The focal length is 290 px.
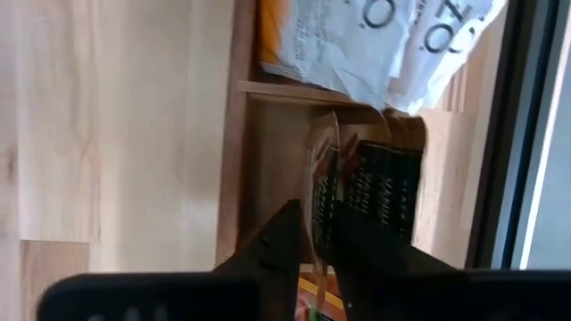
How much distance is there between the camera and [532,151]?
0.168 meters

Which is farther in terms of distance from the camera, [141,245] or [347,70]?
[141,245]

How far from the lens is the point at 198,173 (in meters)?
0.168

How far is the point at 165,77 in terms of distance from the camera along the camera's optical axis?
0.160m

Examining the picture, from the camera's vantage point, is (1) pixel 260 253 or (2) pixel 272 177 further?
(2) pixel 272 177

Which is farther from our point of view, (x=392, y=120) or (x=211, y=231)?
(x=211, y=231)

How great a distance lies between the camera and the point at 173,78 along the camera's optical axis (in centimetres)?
16.1

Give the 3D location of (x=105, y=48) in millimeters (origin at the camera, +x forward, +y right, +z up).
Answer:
(156, -101, 61)

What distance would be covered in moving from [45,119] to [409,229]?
0.191 meters

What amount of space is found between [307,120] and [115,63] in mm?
110

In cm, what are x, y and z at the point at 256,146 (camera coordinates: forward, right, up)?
(16.5, -1.9, 0.8)

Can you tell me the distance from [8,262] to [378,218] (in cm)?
20.8

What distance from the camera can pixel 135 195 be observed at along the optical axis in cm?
16.7

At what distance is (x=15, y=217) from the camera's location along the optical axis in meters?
0.162

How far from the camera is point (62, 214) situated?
0.165 metres

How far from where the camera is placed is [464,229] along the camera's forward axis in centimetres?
18.7

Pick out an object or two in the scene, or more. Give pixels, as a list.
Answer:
- upright tea sachet (321, 191)

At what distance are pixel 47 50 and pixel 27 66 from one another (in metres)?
0.014
